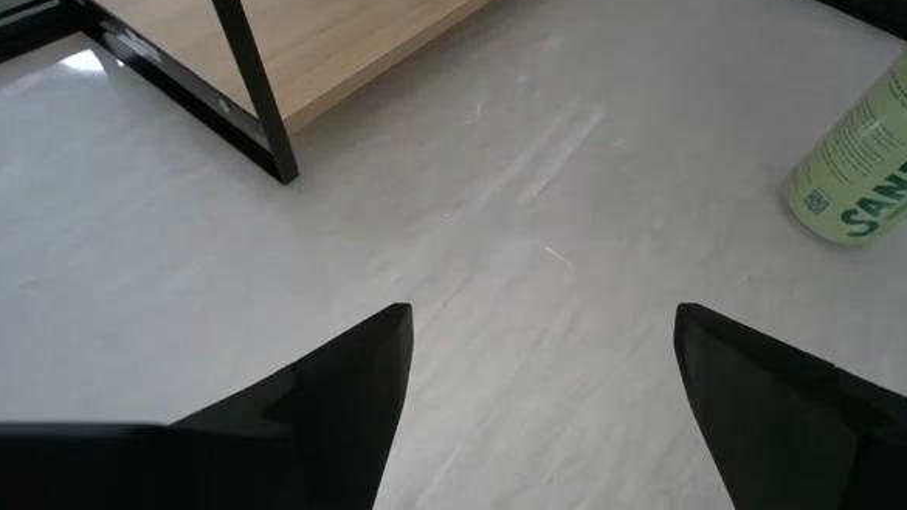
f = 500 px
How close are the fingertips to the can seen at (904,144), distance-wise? 9.6 inches
